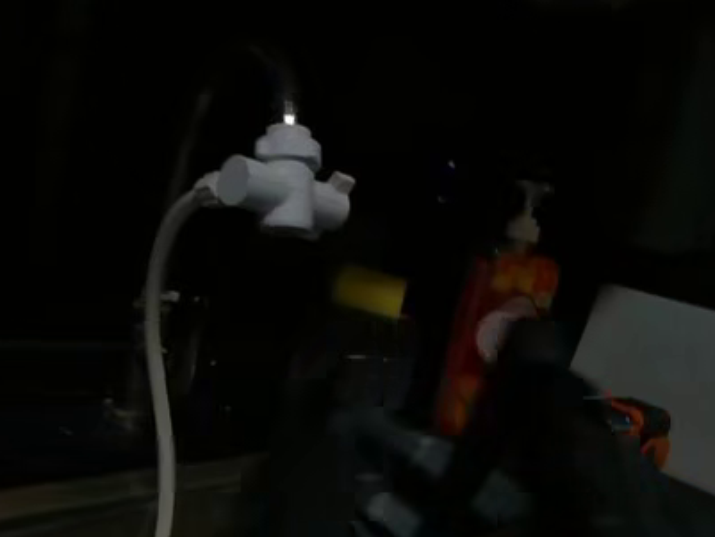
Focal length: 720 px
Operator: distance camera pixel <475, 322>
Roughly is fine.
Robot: About 0.73m.
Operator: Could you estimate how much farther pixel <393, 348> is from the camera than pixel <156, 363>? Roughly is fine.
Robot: About 0.23m.
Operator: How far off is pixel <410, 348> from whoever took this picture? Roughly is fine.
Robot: About 0.76m.
